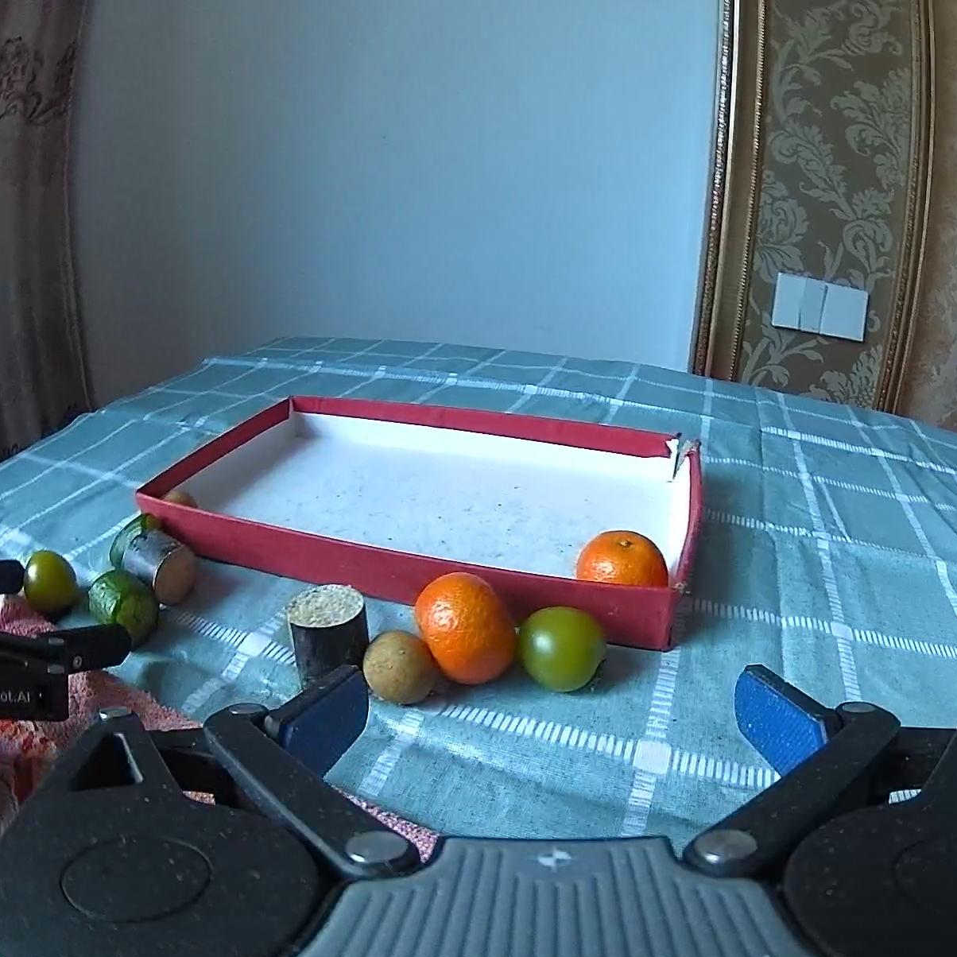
the dark green fruit at (560,640) breadth: 0.03 metres
range to the dark green fruit at (560,640): 0.23 metres
